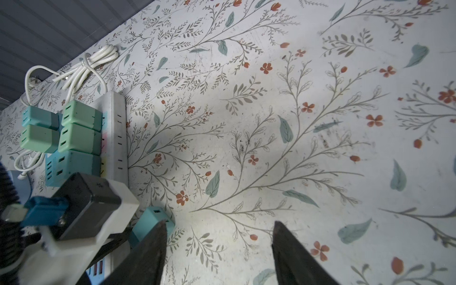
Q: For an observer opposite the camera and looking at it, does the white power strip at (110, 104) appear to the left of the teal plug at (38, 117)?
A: Yes.
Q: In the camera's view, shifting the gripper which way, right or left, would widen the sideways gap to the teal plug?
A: Right.
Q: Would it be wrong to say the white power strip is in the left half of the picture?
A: No.
